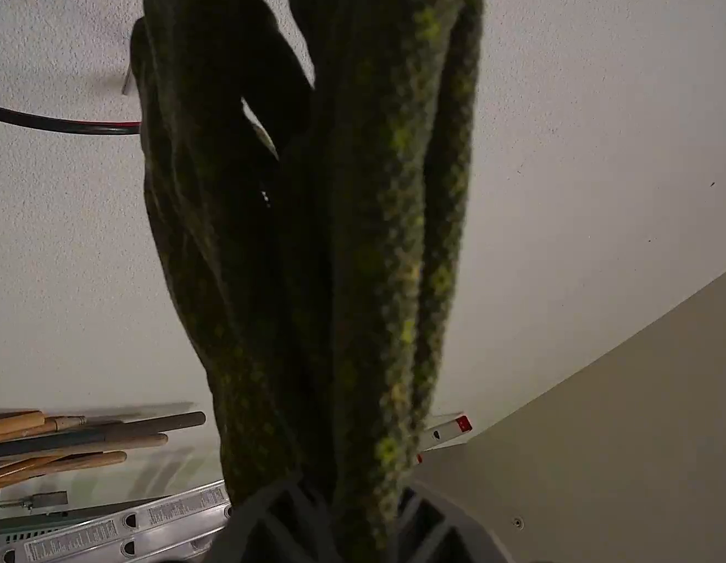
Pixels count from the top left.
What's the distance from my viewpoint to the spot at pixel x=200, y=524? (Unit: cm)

~134.7 cm.

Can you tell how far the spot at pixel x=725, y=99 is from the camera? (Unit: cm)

~95.0 cm.

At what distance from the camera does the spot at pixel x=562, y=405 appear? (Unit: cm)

~221.9 cm.

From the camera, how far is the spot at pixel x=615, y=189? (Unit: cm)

~109.0 cm.

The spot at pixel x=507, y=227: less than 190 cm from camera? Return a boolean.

True

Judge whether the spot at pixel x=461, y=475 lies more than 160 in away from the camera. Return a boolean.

False

